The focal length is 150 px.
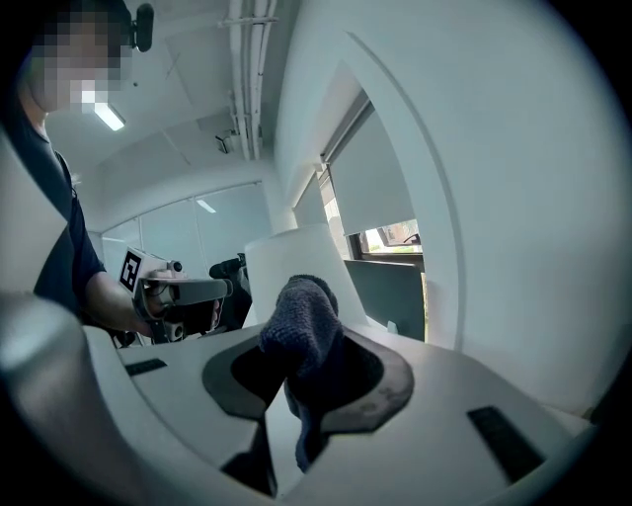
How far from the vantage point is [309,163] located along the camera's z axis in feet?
3.854

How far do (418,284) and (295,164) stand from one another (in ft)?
4.175

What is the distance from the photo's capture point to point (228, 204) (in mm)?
2198

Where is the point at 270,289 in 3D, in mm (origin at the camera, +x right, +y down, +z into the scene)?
(-46, 41, 147)

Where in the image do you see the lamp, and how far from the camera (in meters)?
[297,252], 0.143 meters

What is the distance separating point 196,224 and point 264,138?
1923mm

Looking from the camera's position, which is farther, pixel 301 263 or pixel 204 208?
pixel 204 208

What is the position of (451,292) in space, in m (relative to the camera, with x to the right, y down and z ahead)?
(0.338, 0.106, 0.286)

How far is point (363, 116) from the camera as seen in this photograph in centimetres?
59.8

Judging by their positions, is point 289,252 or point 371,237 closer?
point 289,252

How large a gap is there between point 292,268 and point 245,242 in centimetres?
241.0

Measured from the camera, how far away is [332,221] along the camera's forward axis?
1242 mm

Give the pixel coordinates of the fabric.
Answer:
(301, 327)

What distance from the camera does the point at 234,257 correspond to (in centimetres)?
223.3

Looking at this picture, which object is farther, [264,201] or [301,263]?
[264,201]

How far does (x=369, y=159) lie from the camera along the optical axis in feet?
2.244

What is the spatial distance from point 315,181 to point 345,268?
4.181ft

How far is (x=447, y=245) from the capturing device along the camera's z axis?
0.282 meters

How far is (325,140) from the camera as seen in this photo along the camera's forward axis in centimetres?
90.3
